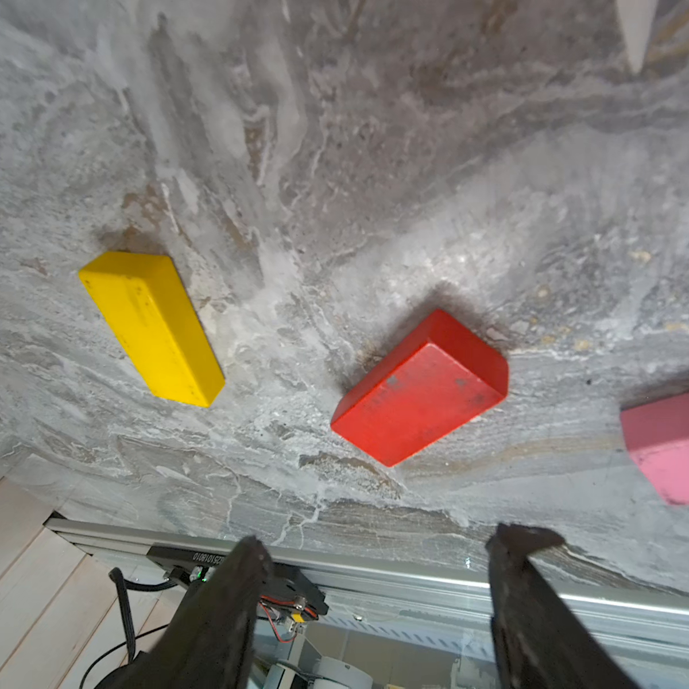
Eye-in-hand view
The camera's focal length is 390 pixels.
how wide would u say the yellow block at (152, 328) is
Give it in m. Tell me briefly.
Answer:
It's about 0.032 m across.
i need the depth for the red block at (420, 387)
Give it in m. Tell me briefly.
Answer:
Somewhere near 0.115 m.
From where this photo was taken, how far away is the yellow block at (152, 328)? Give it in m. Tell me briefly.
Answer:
Its depth is about 0.133 m.
